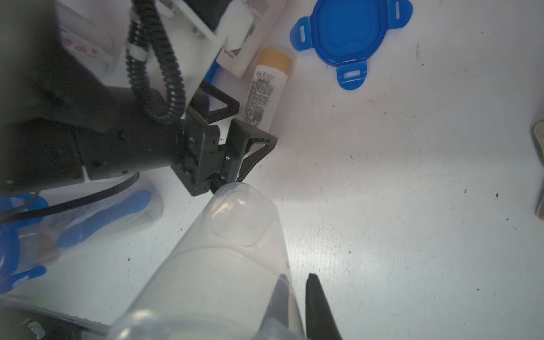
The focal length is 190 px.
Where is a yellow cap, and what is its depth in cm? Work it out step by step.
Pixel: (272, 58)
Endpoints: (260, 55), (291, 65)
Size in pixels = sqrt((291 - 260)**2 + (65 - 55)**2) = 33 px
Physical size ~ 3.8 cm
Distance = focal length * physical size / size in pixels = 190 * 3.8 / 33 = 21.9 cm
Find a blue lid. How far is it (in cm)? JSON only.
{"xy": [344, 29], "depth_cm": 21.0}
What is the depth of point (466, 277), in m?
0.206
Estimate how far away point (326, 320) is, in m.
0.064
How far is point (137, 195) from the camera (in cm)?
25.8
